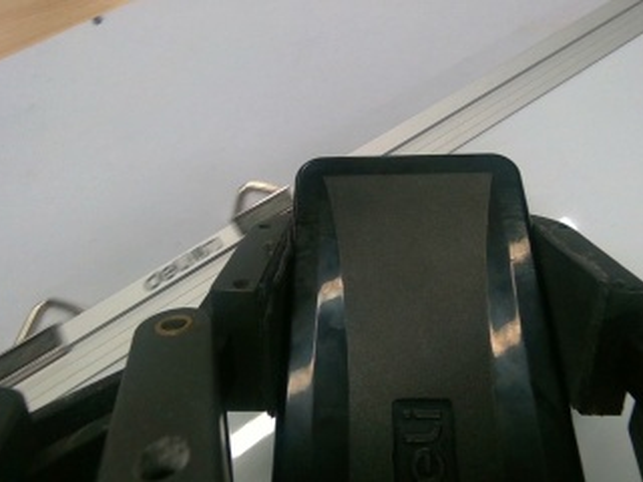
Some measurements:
**Tell me how far into the scene the eraser at (408, 302) sits, measured from the camera. Report lengths in cm. A rough figure will do.**
8 centimetres

**How far does pixel (151, 223) lie from the point of view of this shot? Report lengths in cm. A rough figure will do.**
15 centimetres

**Pixel (59, 231) — depth? Report lengths in cm. A rough figure will do.**
15 centimetres

**Could you estimate how far pixel (607, 127) is from the camera? Report lengths in cm. A rough figure will do.**
13 centimetres

**what's the real distance pixel (607, 127) to the eraser at (408, 302)
Report lengths in cm. A rough figure will do.**
11 centimetres

**Distance of pixel (296, 458) from the lens? Report lengths in cm. A rough figure will do.**
7 centimetres

